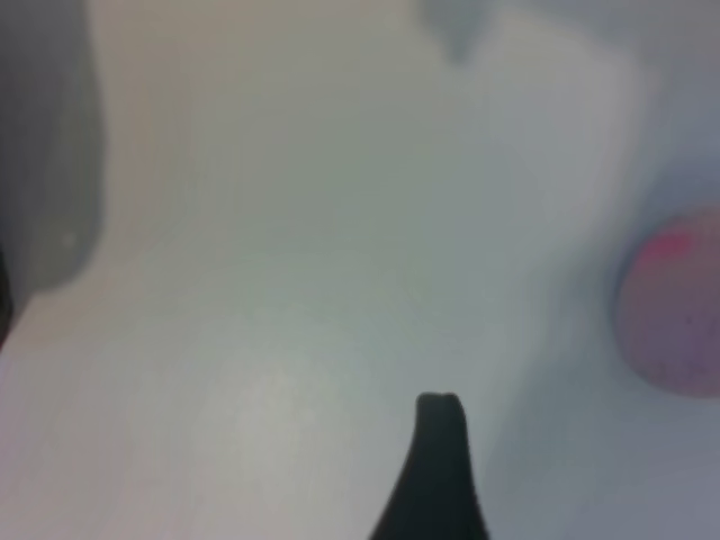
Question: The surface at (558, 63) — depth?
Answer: 267 mm

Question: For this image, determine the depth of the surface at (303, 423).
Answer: 290 mm

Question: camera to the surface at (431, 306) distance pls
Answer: 282 mm

